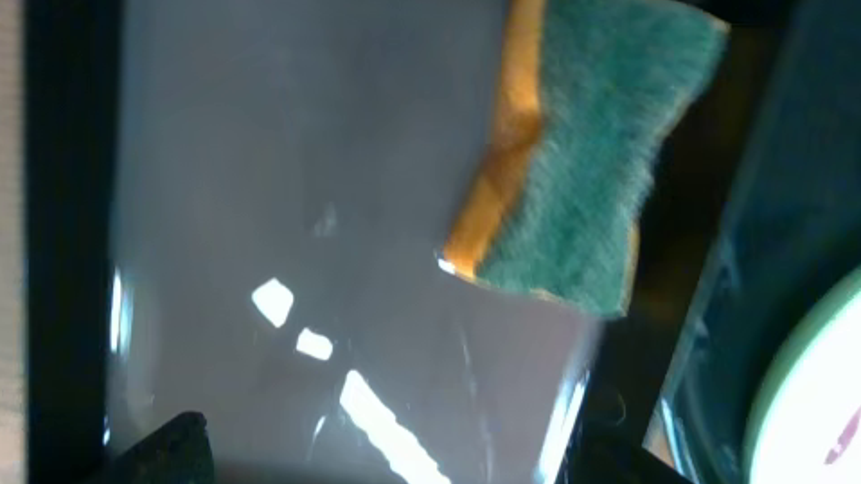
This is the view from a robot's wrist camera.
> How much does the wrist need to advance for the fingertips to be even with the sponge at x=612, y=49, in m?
Approx. 0.090 m.
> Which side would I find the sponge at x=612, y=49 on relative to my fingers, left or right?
Looks like right.
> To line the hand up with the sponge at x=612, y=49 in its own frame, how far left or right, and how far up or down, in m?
Move the gripper 0.059 m to the right and 0.050 m up.
